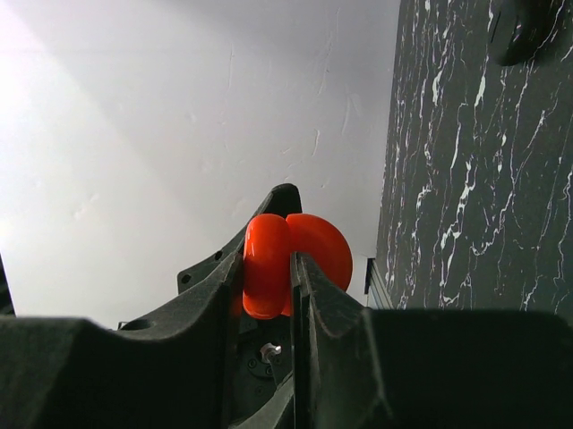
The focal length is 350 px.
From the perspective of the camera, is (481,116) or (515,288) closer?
(515,288)

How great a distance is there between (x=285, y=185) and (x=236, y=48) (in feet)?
1.97

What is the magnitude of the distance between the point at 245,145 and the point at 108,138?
307mm

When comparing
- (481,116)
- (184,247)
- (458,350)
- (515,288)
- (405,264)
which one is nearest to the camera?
(458,350)

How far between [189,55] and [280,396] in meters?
0.72

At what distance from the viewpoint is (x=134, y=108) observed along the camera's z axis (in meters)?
0.75

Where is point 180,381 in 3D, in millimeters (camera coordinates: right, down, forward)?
(-17, 26, 57)

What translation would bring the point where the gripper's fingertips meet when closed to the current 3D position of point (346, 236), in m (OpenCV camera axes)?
(0.145, 0.026, 0.659)

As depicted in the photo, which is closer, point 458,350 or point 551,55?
point 458,350

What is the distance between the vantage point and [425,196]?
46.4 cm

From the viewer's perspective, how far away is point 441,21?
0.43m

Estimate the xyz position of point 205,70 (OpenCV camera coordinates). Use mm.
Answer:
(-168, -304, 721)

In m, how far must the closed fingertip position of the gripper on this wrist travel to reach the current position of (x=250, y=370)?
0.12

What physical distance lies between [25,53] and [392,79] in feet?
2.50

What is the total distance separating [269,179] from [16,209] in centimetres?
62.0

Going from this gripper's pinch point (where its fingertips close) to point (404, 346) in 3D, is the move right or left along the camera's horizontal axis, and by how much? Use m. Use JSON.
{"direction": "right", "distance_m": 0.019}

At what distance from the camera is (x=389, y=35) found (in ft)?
2.22

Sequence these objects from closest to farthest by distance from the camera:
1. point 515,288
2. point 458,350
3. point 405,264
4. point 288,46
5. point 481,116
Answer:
point 458,350 < point 515,288 < point 481,116 < point 405,264 < point 288,46

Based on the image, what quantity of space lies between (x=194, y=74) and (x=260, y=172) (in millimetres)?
242

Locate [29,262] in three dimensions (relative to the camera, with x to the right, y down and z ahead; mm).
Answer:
(-651, 113, 882)

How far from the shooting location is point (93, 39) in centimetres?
71.5

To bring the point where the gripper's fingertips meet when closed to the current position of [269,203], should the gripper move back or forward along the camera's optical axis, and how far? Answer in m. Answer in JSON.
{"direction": "forward", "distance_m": 0.059}

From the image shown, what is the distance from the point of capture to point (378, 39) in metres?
0.68

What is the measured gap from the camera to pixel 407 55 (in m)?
0.57

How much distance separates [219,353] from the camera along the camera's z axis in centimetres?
8.8

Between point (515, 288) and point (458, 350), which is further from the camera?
point (515, 288)

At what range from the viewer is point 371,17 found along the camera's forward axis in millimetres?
671
